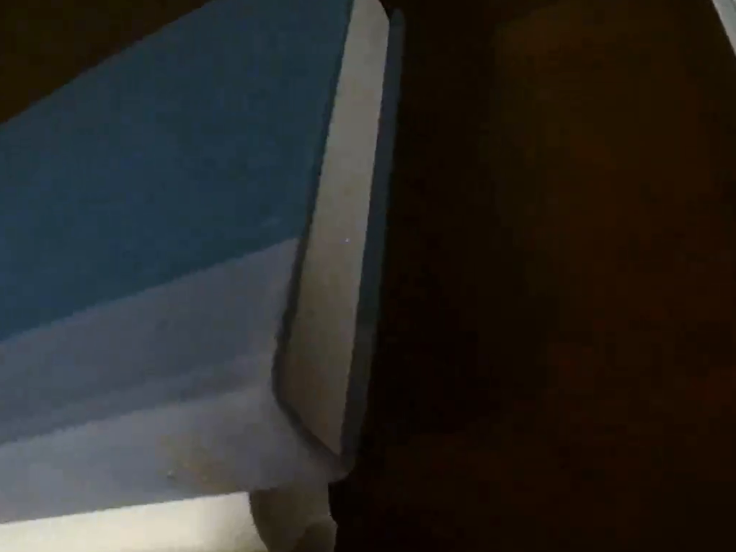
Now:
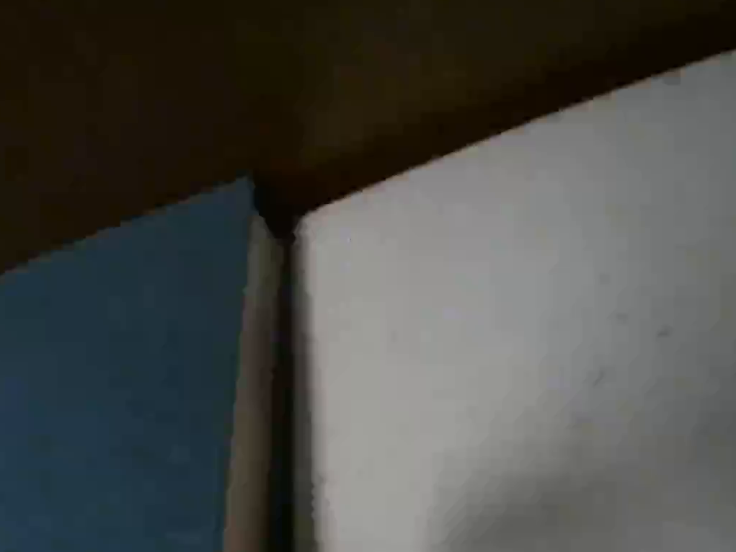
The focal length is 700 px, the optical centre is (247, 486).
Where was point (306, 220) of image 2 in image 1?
out of view
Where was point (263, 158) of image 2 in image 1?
out of view
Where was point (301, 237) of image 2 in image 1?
out of view
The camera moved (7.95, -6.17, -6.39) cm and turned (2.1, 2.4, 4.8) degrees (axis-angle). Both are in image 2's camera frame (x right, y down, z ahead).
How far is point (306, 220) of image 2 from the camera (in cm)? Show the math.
Match in image 1: out of view, so can't triangulate
Depth by eye ≈ 21.4 cm
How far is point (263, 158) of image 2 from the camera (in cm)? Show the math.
Match in image 1: out of view, so can't triangulate
Depth by eye ≈ 21.0 cm
